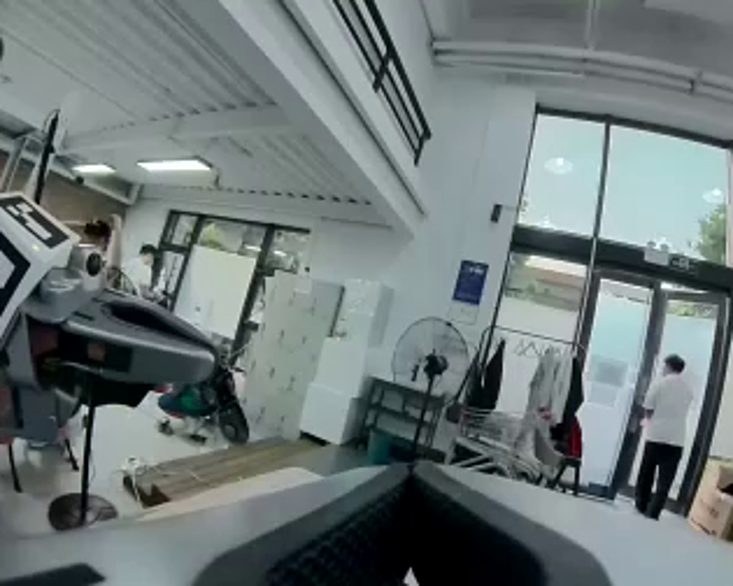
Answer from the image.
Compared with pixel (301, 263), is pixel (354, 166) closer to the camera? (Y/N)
Y
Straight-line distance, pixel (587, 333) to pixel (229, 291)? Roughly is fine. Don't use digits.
Four hundred eighty-three centimetres
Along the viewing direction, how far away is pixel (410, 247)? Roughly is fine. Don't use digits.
Three hundred ninety-eight centimetres
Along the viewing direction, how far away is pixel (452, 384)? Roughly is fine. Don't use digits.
Three hundred forty-seven centimetres
